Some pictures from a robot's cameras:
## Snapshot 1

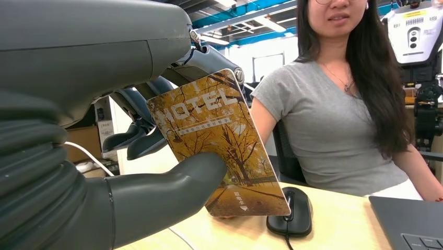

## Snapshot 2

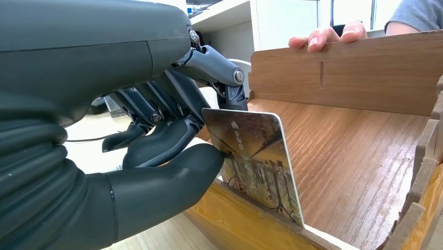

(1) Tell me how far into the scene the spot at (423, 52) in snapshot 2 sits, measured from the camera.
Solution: 16.5 centimetres
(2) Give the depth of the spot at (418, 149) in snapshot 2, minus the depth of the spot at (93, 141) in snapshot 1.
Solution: -67.5 centimetres
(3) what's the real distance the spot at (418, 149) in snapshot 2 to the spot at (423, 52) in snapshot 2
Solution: 10.6 centimetres
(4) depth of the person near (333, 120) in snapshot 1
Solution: 59.6 centimetres
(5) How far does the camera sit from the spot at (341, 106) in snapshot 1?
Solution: 59.8 centimetres
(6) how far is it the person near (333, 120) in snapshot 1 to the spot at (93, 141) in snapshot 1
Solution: 76.9 centimetres
